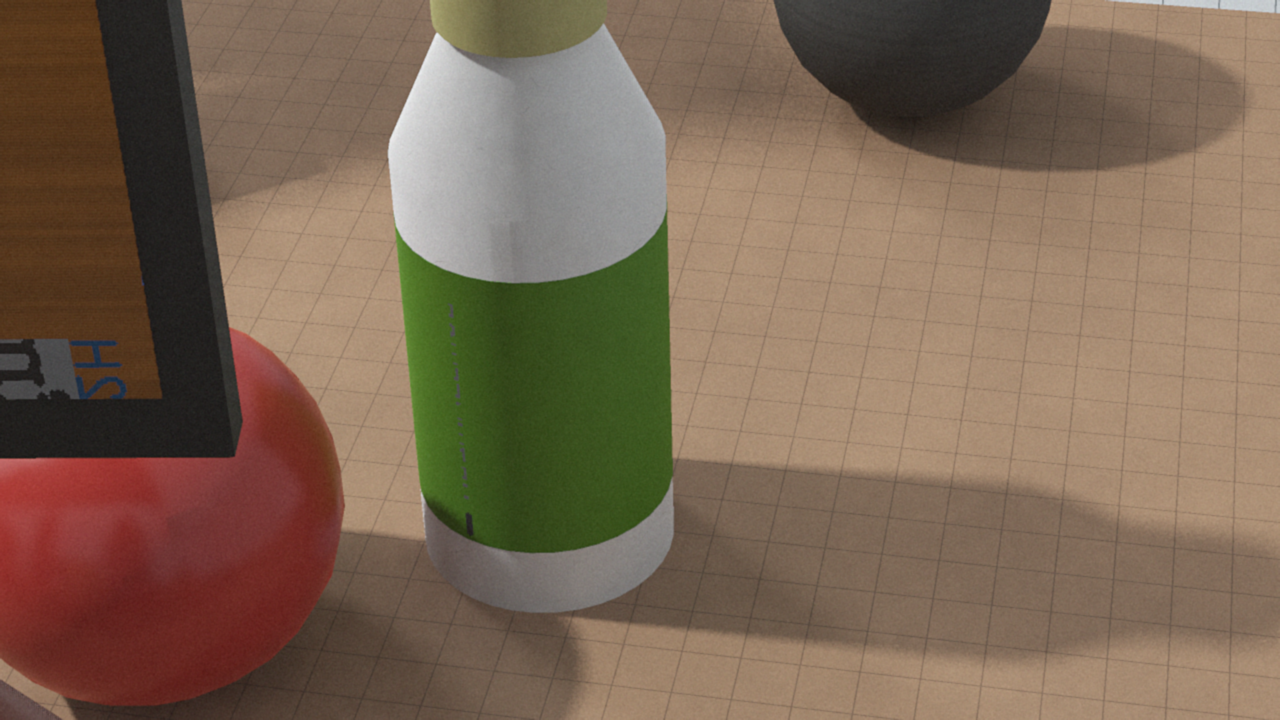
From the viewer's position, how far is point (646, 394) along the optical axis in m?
0.48

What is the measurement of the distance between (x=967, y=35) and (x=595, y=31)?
0.579 ft

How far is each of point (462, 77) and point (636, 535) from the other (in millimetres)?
101

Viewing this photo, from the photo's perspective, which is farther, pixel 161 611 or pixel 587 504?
pixel 587 504

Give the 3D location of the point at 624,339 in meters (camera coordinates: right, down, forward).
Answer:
(-0.003, -0.004, 0.469)

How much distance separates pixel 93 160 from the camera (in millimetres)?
346

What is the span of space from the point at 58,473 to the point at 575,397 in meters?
0.09

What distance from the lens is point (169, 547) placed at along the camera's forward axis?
0.44 metres

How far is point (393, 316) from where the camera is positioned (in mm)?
577

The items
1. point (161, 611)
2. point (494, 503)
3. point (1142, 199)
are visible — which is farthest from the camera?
point (1142, 199)

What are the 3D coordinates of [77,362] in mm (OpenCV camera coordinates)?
(-78, 0, 366)

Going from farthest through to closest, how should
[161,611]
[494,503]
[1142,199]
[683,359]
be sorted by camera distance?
[1142,199] > [683,359] > [494,503] > [161,611]

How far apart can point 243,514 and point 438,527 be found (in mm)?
61

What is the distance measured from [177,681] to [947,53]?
243 millimetres

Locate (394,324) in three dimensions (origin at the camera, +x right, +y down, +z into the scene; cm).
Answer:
(-5.4, -0.8, 57.5)

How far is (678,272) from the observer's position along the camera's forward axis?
1.930 ft

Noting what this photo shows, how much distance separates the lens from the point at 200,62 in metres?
0.67

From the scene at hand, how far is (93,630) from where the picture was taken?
0.45 meters

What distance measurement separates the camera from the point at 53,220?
35.2cm

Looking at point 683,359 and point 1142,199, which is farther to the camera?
point 1142,199

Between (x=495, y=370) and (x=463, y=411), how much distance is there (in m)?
0.01

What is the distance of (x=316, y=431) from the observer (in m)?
0.47

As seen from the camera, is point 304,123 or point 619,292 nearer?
point 619,292
